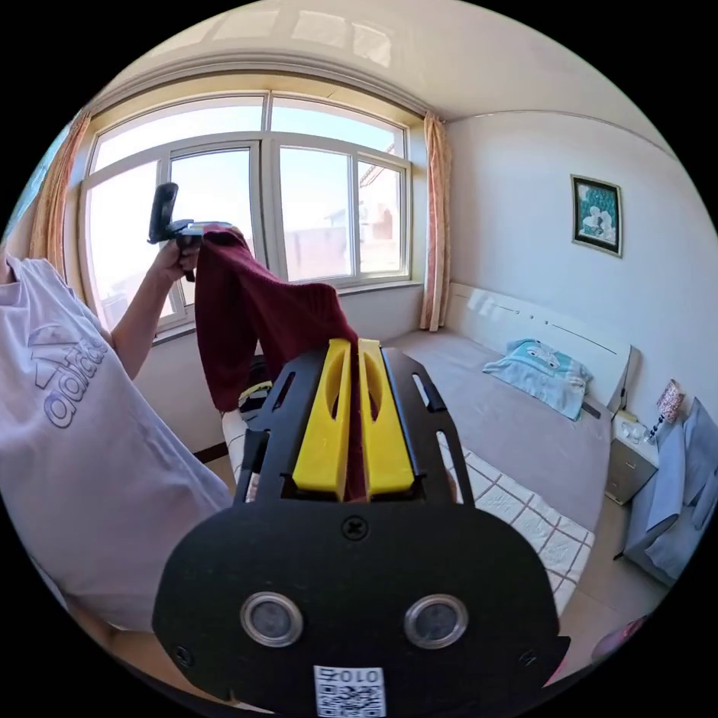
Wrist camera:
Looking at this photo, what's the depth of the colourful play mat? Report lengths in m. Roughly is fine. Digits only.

can't see any colourful play mat

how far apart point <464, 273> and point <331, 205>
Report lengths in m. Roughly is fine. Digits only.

1.4

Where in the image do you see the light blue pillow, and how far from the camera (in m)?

<539, 376>, 1.2m

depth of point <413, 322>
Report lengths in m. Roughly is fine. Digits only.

2.1

